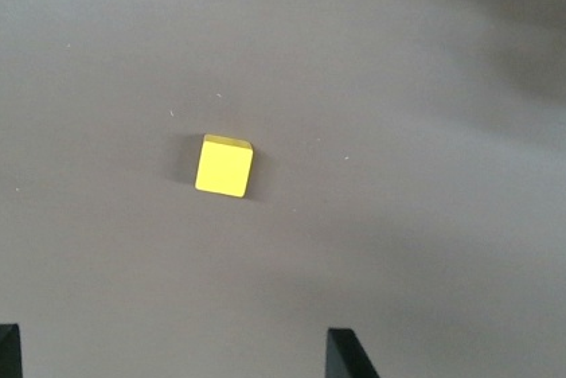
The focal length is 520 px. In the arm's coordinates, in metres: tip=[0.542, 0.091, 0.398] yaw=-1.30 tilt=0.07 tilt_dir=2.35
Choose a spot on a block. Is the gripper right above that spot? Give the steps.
Block: at (225, 167)
Spot straight below the gripper: (219, 158)
Offset right in the image ≈ 0.006 m
Offset up in the image ≈ -0.009 m
Image right, in the arm's axes = (cos(yaw), sin(yaw)) = (cos(-1.30), sin(-1.30)) = (0.267, -0.964)
Image up, in the arm's axes = (-sin(yaw), cos(yaw)) = (0.964, 0.267)
Move = offset right × image right + offset up × image up = 0.006 × (0.267, -0.964) + (-0.009) × (0.964, 0.267) = (-0.007, -0.008) m
New position = tip + move = (0.542, 0.091) + (-0.007, -0.008) = (0.535, 0.083) m
Distance to move = √((-0.007)² + (-0.008)²) = 0.011 m
Lined up (within 0.02 m)? 0.011 < 0.02, so yes
